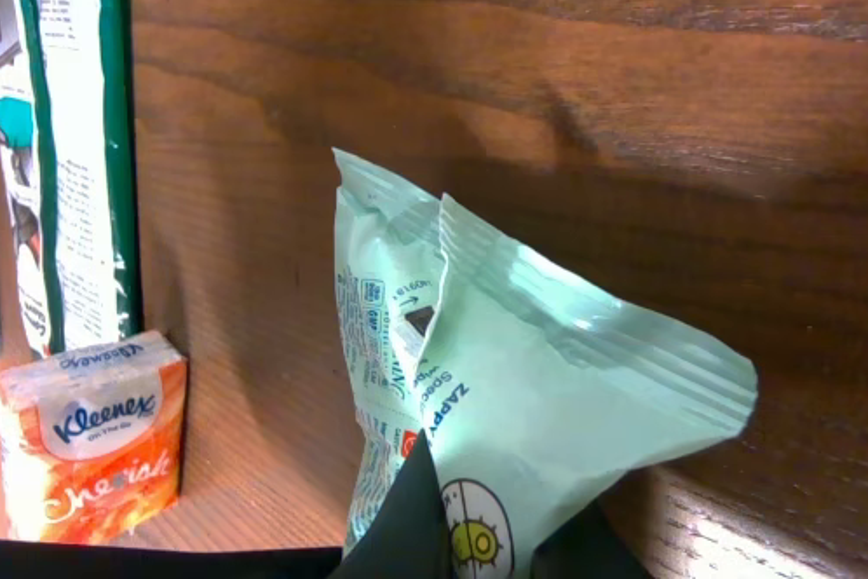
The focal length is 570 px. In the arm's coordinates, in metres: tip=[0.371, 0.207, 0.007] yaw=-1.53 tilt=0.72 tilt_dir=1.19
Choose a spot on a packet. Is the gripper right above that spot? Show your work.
Packet: at (89, 405)
Going straight down, the gripper lands at: (541, 431)
Error right in the image ≈ -0.150 m
Error up in the image ≈ -0.026 m (measured parallel to the ground, though from here the point appears above the landing spot)
Image right, in the arm's axes = (cos(yaw), sin(yaw)) = (cos(-1.53), sin(-1.53)) = (0.041, -0.999)
Image up, in the arm's axes = (-sin(yaw), cos(yaw)) = (0.999, 0.041)
Move = error right × image right + error up × image up = -0.150 × (0.041, -0.999) + (-0.026) × (0.999, 0.041) = (-0.032, 0.149) m
Goal = tip + move = (0.371, 0.207) + (-0.032, 0.149) = (0.339, 0.356) m
Length of the move = √((-0.032)² + 0.149²) = 0.152 m
Lined up (within 0.02 m)? 0.152 ≥ 0.02, so no
